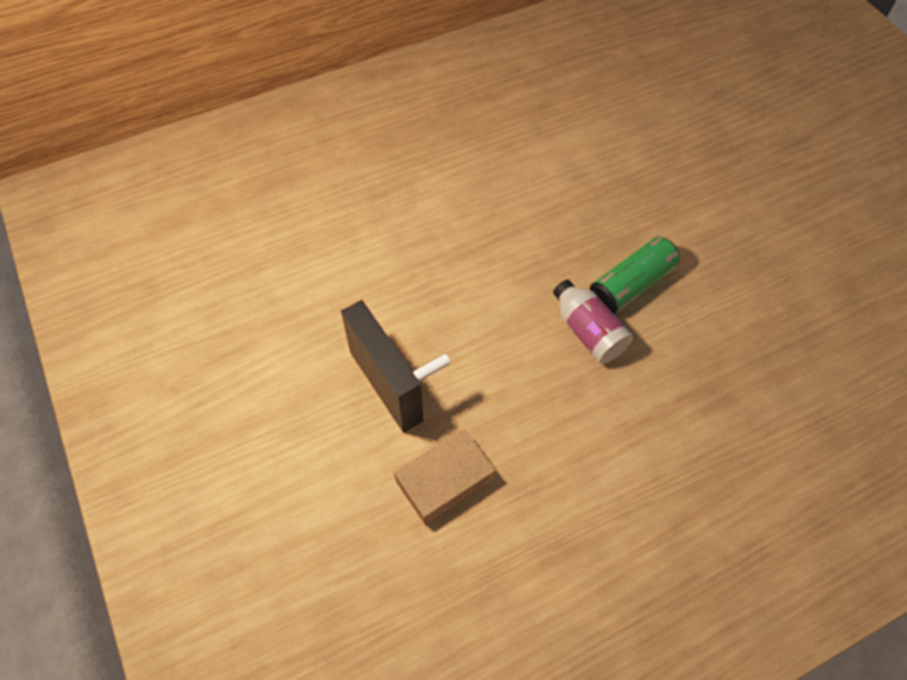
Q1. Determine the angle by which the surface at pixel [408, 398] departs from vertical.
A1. 1°

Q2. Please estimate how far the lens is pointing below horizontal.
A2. 60°

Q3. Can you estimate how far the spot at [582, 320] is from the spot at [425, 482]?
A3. 30 cm

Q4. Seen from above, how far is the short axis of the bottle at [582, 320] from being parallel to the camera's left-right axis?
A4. 34°

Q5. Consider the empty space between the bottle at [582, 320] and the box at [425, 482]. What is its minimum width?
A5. 20 cm

